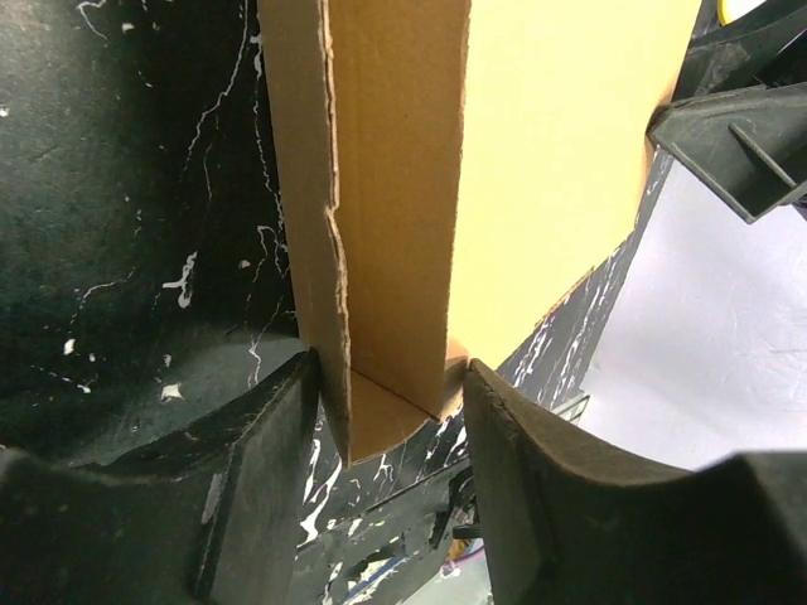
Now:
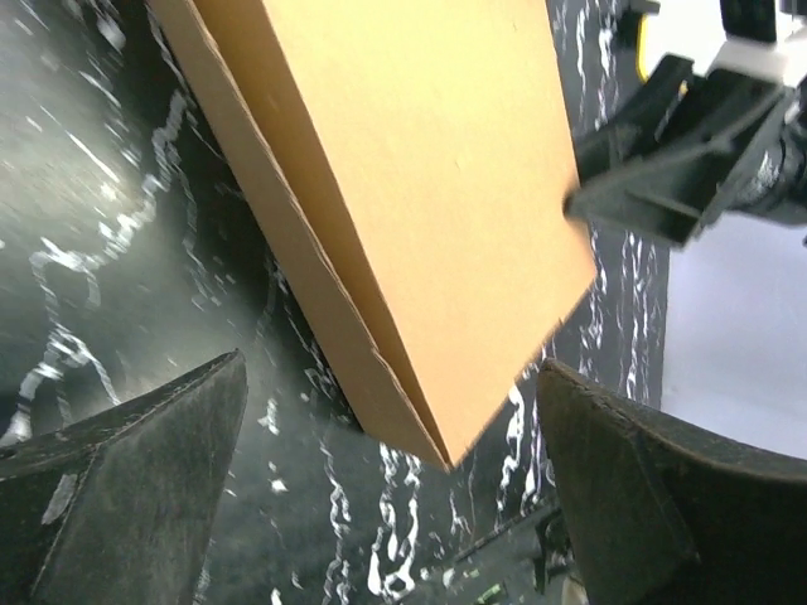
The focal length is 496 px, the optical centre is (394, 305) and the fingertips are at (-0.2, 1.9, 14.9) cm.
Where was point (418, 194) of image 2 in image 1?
out of view
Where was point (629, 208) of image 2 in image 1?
[719, 151]
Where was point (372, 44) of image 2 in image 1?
out of view
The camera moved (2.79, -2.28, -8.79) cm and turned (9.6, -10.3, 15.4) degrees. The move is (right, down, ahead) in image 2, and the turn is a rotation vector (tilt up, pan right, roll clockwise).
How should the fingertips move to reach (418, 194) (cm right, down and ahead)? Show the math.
Match in image 1: out of view, so can't triangulate
Estimated depth ≈ 19.8 cm
Right of the camera = (x - centre x) × depth / focal length = (418 - 394) × 19.8 / 496 = 1.0 cm
Down from the camera = (y - centre y) × depth / focal length = (194 - 305) × 19.8 / 496 = -4.4 cm
From the fingertips = (right, down, depth) - fingertips = (1.0, -4.4, 19.8) - (-0.2, 1.9, 14.9) = (1.2, -6.3, 4.9) cm
Would closing now pinch that exact spot? no
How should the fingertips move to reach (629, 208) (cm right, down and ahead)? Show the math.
Match in image 1: (719, 151)
Lens distortion: small
With the camera's turn undone = (719, 151) rotated by (-9.6, 10.3, -15.4) degrees = (791, 125)
Shift in x = 791 - 629 = 162 px
Pixels from centre = 791 - 394 = 397 px
Depth = (focal length × move right - pixels from centre × move ahead) / shift = (496 × 2.79 - 397 × (-8.79)) / 162 = (1383.84 - (-3489.63)) / 162 = 4873.47 / 162 = 30.1 cm
Right of the camera ≈ 14.4 cm
Down from the camera ≈ -6.0 cm
From the fingertips = (right, down, depth) - fingertips = (14.4, -6.0, 30.1) - (-0.2, 1.9, 14.9) = (14.6, -7.9, 15.2) cm
Would closing now pinch that exact spot? no
